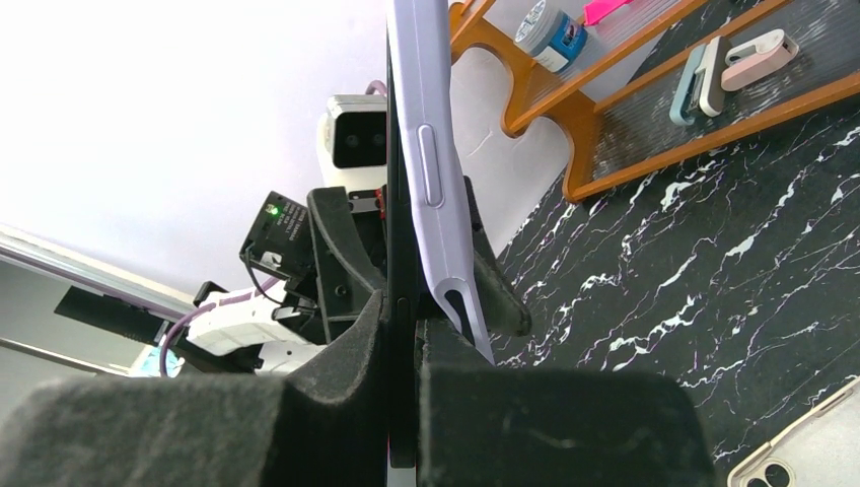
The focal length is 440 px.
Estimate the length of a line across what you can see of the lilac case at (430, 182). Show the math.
Real size ≈ 1.4 cm
Edges: (408, 185), (463, 178)
Size in the image = √((463 - 408)² + (185 - 178)²) = 55 px
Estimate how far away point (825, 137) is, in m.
0.40
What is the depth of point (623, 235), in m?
0.57
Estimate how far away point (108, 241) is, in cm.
77.8
